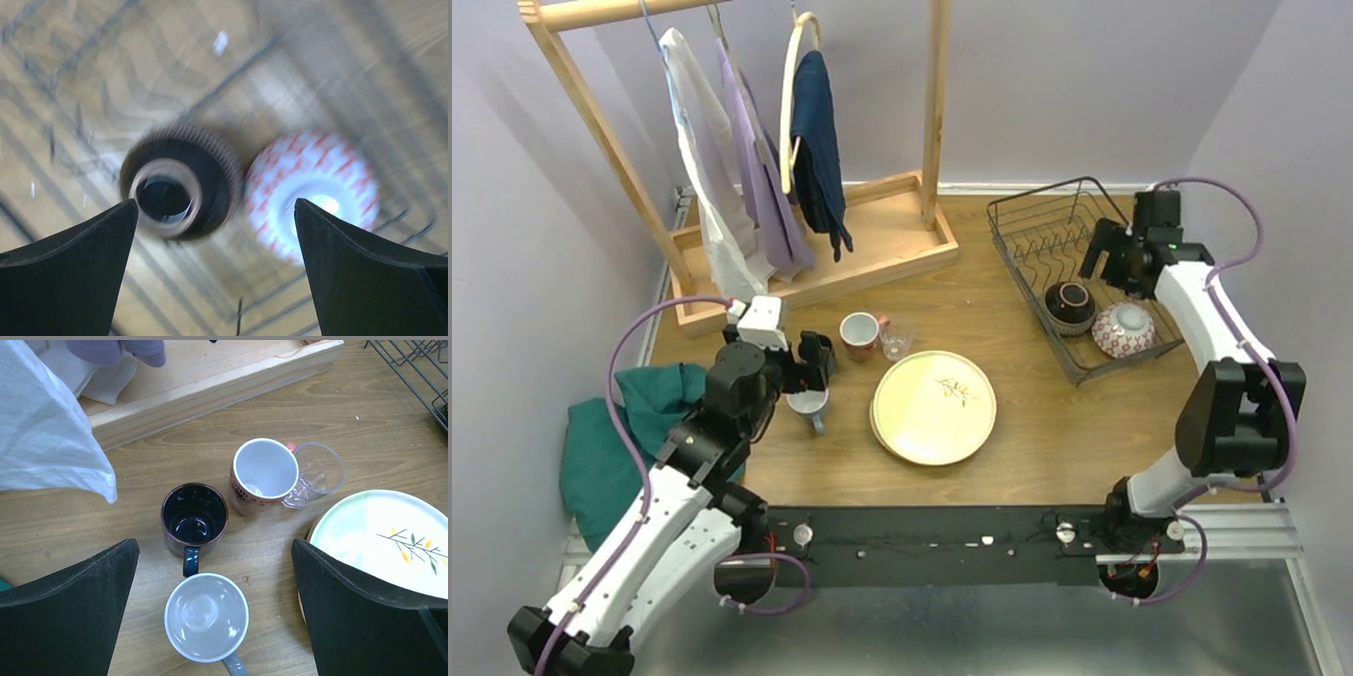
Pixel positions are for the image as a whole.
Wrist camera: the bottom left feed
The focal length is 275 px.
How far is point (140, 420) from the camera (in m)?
0.331
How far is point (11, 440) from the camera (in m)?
0.138
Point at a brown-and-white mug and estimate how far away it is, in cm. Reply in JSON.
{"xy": [264, 474], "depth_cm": 33.0}
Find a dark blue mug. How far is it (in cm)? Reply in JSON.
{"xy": [195, 516], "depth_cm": 32.1}
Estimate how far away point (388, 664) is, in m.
0.066
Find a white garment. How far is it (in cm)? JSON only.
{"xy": [49, 432], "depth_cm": 13.2}
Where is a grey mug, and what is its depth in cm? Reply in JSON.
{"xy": [207, 617], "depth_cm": 29.1}
